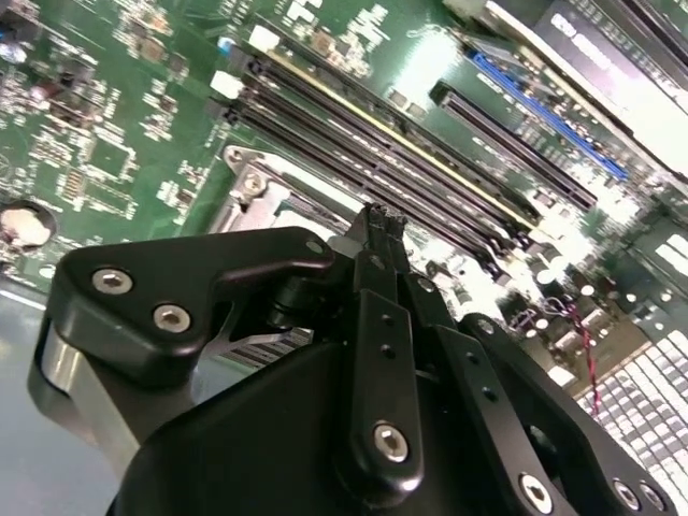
Pixel (650, 99) or pixel (51, 317): which one is nearer the camera?
=> Pixel (51, 317).
Say the depth of pixel (578, 100). Measure in inches.
=> 4.2 in.
How much distance separates the camera from pixel (565, 448)? Measure in inches.
=> 3.4 in.
